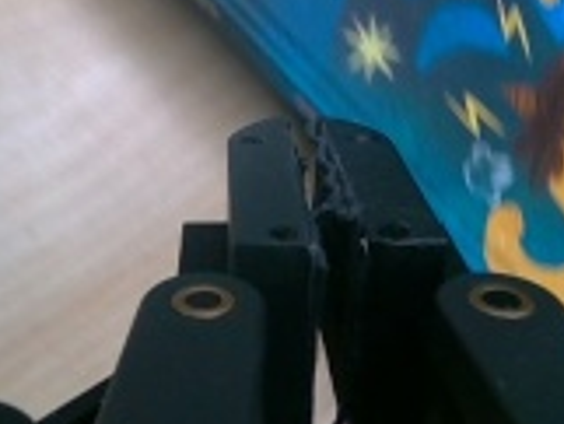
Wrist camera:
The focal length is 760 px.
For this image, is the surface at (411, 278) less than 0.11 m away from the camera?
yes
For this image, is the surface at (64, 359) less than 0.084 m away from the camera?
no
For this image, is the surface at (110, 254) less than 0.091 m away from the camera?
no
